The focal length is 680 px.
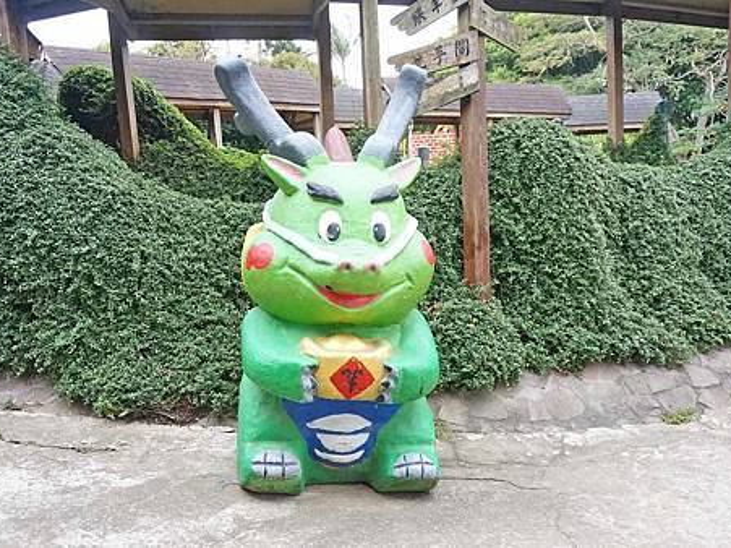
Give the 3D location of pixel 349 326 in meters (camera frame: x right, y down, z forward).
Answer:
(-0.07, 0.23, 2.98)

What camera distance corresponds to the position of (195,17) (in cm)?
732

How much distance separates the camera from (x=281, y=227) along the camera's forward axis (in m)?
2.97

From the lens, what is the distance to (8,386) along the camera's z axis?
14.8 feet

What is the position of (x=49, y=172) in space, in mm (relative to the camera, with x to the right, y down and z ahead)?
(-2174, -697, 4574)

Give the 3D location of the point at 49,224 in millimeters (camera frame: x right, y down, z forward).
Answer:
(-2094, -327, 4406)

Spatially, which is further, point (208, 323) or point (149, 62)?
point (149, 62)

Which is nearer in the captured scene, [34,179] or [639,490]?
[639,490]

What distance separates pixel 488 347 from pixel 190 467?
2046 millimetres

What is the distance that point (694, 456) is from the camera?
4108 mm

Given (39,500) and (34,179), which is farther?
(34,179)

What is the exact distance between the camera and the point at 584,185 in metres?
5.10

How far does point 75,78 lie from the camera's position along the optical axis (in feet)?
24.4

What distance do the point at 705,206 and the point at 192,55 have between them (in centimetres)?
2470

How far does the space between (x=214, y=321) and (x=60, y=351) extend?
1016 mm

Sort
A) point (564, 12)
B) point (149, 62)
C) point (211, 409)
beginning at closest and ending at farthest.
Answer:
point (211, 409) < point (564, 12) < point (149, 62)

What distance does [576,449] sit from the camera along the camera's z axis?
4181 millimetres

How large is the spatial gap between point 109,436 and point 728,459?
11.9 ft

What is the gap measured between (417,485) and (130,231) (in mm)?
2634

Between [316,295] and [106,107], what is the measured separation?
562 cm

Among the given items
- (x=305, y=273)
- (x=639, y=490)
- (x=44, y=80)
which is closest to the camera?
(x=305, y=273)

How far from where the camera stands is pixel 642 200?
18.1ft

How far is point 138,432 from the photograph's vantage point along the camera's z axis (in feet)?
13.3
